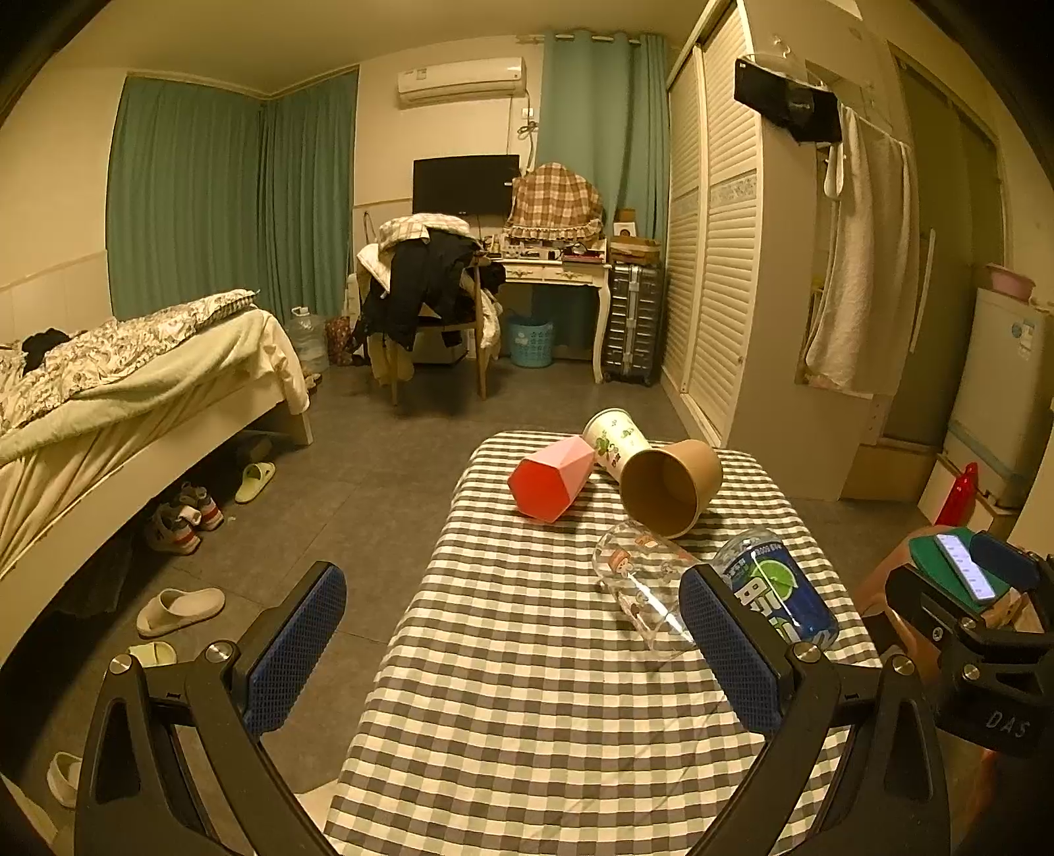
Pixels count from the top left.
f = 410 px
Operator: What's the depth to the wardrobe? Roughly is fine.
Robot: 49 inches
Operator: Which is the more distant of the checked table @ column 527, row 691 and the brown paper cup @ column 669, row 483?
Robot: The brown paper cup
Operator: ok so the red faceted cup @ column 549, row 477 and the white printed cup @ column 613, row 444, which one is further away from the camera in this shot
Robot: The white printed cup
Operator: Wider than 1 inch? I mean the red faceted cup @ column 549, row 477.
Robot: Yes
